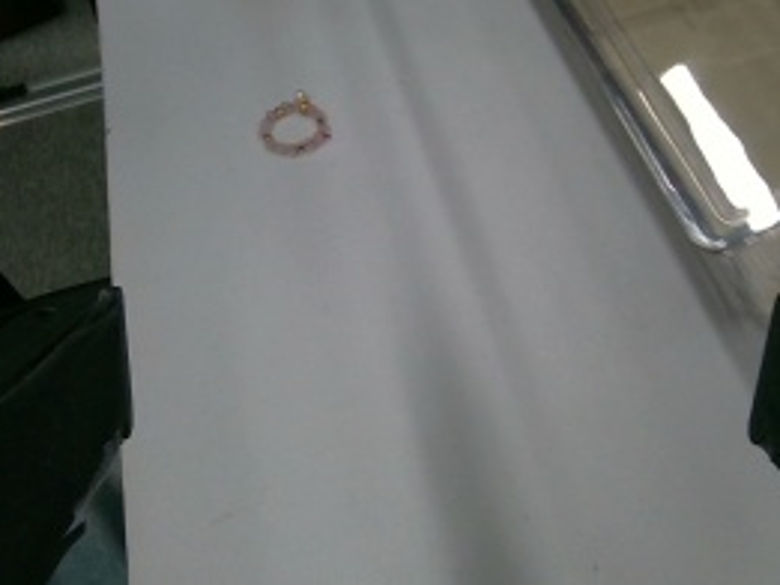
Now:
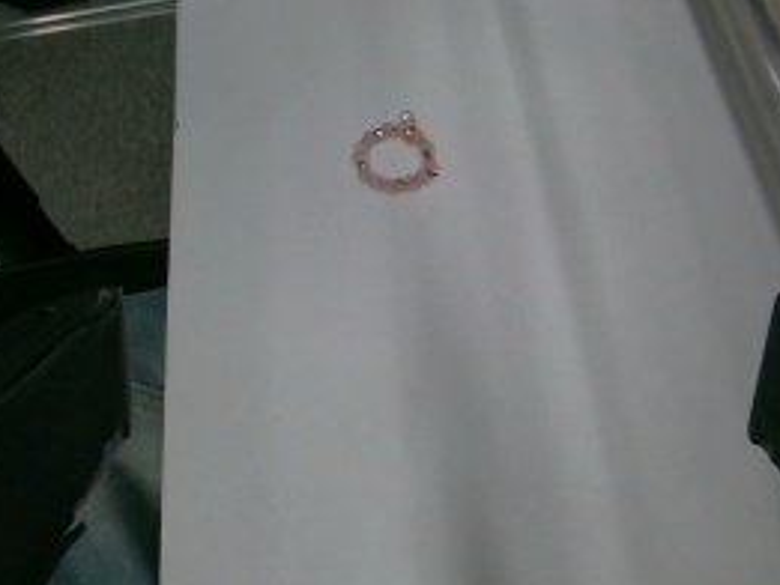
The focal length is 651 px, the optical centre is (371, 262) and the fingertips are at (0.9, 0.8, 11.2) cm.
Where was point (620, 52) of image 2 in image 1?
[470, 25]
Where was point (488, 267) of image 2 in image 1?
[380, 200]
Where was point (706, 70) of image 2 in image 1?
[540, 29]
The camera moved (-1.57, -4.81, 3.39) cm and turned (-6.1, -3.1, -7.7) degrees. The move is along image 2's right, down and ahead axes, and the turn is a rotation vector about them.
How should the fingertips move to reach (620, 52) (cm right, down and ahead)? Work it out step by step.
Match in image 1: (470, 25)
Lens distortion: small
Without the rotation = (470, 25) rotated by (6.1, 3.1, 7.7) degrees = (549, -41)
Shift in y = -41 - 52 = -93 px
Pixels from centre = -41 - 262 = -303 px
Depth = (focal length * move down - pixels from centre * move ahead) / shift = (651 * (-4.81) - (-303) * 3.39) / (-93) = (-3131.31 - (-1027.17)) / (-93) = -2104.14 / (-93) = 22.6 cm
Right of the camera = (x - centre x) * depth / focal length = (620 - 371) * 22.6 / 651 = 8.6 cm
Down from the camera = (y - centre y) * depth / focal length = (52 - 262) * 22.6 / 651 = -7.3 cm
Offset = (right, down, depth) - fingertips = (8.6, -7.3, 22.6) - (0.9, 0.8, 11.2) = (7.7, -8.1, 11.4) cm
Is that point where the fingertips would close? no
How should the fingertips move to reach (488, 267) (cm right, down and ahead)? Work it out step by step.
Match in image 1: (380, 200)
Lens distortion: small
Without the rotation = (380, 200) rotated by (6.1, 3.1, 7.7) degrees = (429, 133)
Shift in y = 133 - 267 = -134 px
Pixels from centre = 133 - 262 = -129 px
Depth = (focal length * move down - pixels from centre * move ahead) / shift = (651 * (-4.81) - (-129) * 3.39) / (-134) = (-3131.31 - (-437.31)) / (-134) = -2694 / (-134) = 20.1 cm
Right of the camera = (x - centre x) * depth / focal length = (488 - 371) * 20.1 / 651 = 3.6 cm
Down from the camera = (y - centre y) * depth / focal length = (267 - 262) * 20.1 / 651 = 0.2 cm
Offset = (right, down, depth) - fingertips = (3.6, 0.2, 20.1) - (0.9, 0.8, 11.2) = (2.7, -0.6, 8.9) cm
Is that point where the fingertips would close? no
